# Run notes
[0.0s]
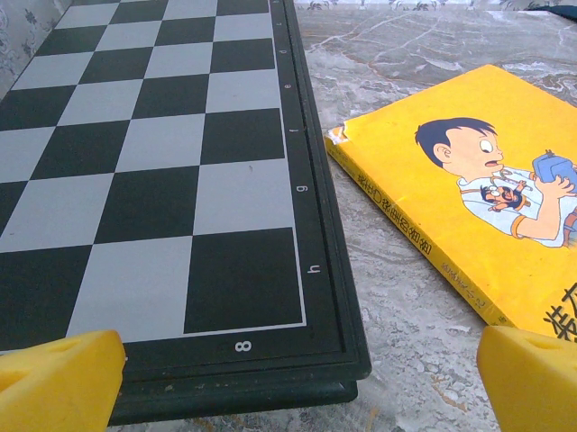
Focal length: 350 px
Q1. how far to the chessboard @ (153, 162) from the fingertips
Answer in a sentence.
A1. The distance from the fingertips to the chessboard @ (153, 162) is 11.0 cm.

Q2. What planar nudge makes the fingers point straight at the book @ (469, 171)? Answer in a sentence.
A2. Getting the TCP in line with the book @ (469, 171) takes 9.3 cm to the right and 1.1 cm up.

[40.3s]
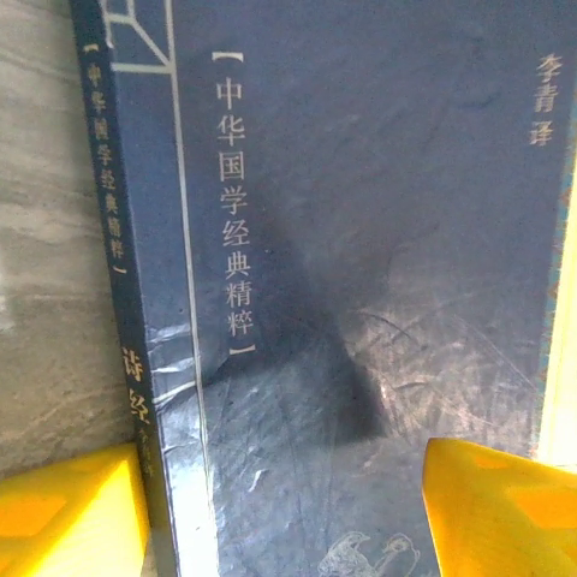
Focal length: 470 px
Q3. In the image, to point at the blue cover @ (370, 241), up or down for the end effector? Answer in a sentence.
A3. In the camera picture, the jaws need to travel toward the blue cover @ (370, 241) by going up.

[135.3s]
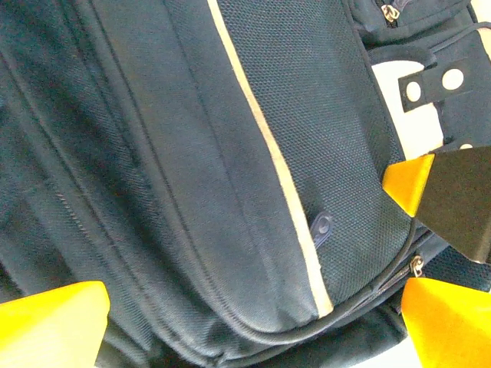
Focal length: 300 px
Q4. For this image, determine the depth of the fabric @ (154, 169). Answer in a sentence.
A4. In this image, the depth of the fabric @ (154, 169) is roughly 11.0 cm.

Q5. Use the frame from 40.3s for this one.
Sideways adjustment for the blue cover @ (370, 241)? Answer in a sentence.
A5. The lateral shift required before the jaws line up with the blue cover @ (370, 241) is 1.6 cm to the right.

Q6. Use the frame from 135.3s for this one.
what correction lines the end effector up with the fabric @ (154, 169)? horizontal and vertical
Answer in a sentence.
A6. Lining up the fingers on the fabric @ (154, 169) means moving them 3.5 cm to the left and 2.8 cm up.

